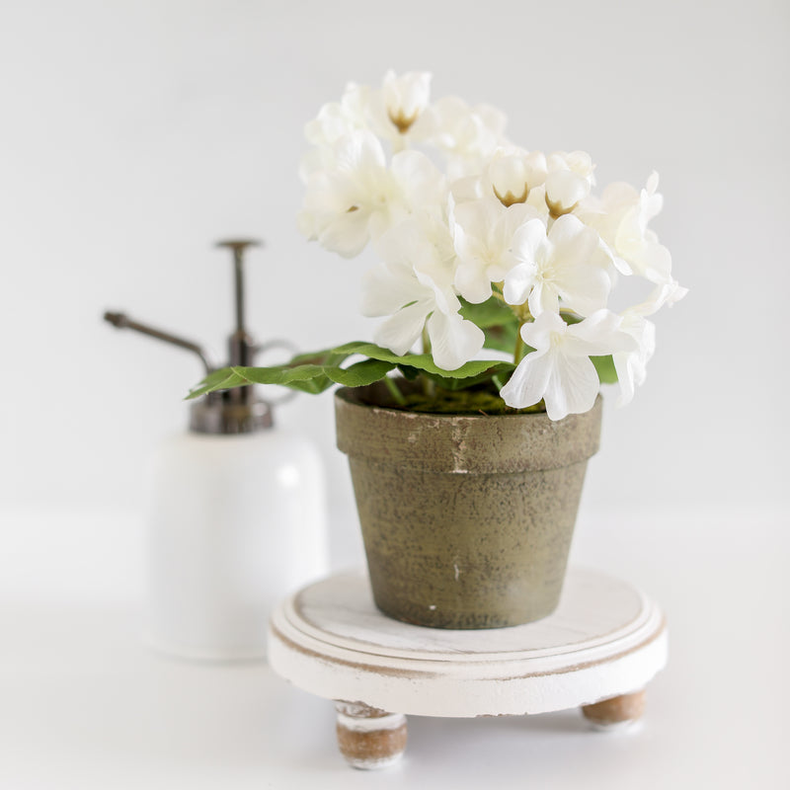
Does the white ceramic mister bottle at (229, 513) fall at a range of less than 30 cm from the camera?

No

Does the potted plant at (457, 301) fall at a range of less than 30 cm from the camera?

No

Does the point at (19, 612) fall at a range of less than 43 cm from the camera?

No

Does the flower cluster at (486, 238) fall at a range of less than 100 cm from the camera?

Yes

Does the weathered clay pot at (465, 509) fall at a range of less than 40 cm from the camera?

No

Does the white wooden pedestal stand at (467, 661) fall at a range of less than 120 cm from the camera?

Yes

